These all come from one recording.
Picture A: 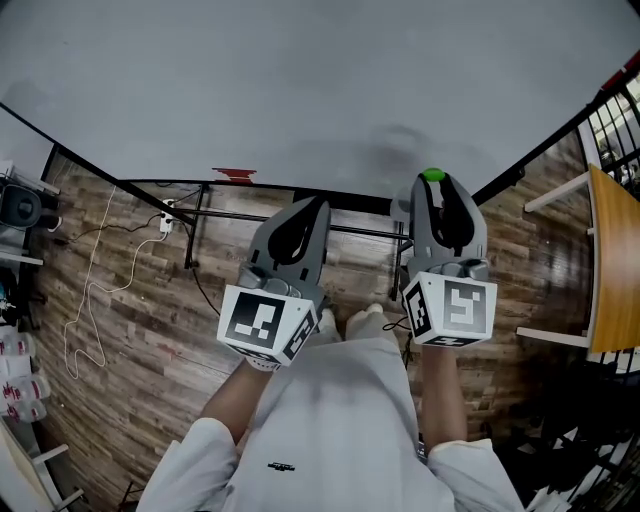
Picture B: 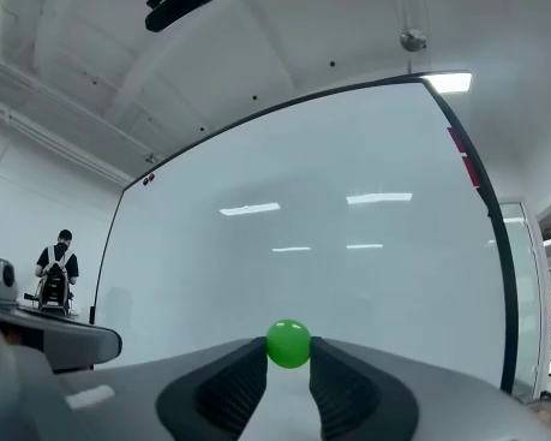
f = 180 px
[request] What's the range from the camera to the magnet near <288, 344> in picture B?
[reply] 10 cm.
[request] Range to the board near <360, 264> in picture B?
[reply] 20 cm.
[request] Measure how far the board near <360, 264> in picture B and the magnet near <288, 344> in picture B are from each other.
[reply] 14 cm.
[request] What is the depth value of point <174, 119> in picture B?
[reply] 262 cm.
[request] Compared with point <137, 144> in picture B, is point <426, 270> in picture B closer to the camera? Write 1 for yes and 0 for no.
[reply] 1
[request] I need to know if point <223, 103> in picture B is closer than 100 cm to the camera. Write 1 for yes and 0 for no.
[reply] 0
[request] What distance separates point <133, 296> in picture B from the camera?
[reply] 40 cm.
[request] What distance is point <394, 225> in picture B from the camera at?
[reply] 20 cm.
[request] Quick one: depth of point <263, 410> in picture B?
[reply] 17 cm.
